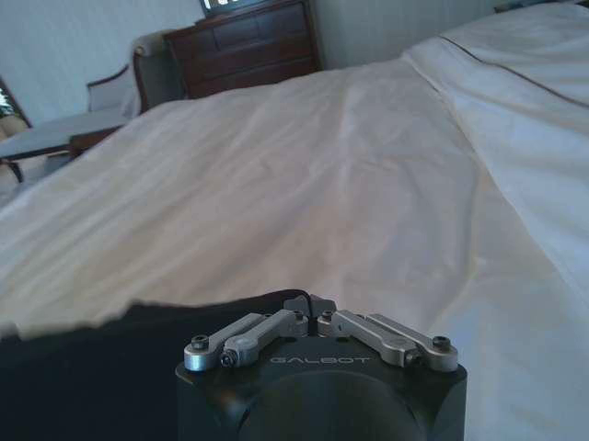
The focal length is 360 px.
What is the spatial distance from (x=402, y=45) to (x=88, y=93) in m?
2.918

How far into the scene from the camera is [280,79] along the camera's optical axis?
2758mm

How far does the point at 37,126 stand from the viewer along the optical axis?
11.792 feet

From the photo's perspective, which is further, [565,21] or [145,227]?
[565,21]

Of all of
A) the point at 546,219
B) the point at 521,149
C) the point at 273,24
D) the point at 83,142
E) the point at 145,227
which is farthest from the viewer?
the point at 273,24

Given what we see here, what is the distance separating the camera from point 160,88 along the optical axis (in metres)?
2.901

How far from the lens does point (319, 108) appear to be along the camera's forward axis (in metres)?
0.958

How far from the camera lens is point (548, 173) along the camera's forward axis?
41.1 centimetres

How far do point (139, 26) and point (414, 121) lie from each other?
3243mm

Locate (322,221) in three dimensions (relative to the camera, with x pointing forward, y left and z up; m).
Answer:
(0.519, -0.046, 0.001)

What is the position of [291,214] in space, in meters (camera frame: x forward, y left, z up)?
(0.553, -0.001, 0.013)

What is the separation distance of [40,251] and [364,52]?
2988 millimetres

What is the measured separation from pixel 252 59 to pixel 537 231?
2.713 metres

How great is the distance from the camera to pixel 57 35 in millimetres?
3246

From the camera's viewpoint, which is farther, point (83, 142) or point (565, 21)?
point (83, 142)

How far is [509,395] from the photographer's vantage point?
0.262 metres

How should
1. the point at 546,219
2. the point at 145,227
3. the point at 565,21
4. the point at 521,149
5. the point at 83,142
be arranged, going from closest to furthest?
the point at 546,219 < the point at 521,149 < the point at 145,227 < the point at 565,21 < the point at 83,142

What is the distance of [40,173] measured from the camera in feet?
11.017

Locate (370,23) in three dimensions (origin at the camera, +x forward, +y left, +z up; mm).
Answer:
(2884, -644, 1609)

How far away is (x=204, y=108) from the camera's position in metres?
1.235

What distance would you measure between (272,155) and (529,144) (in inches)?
18.09

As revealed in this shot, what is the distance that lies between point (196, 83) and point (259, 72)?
53.6 cm

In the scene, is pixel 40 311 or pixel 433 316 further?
pixel 40 311
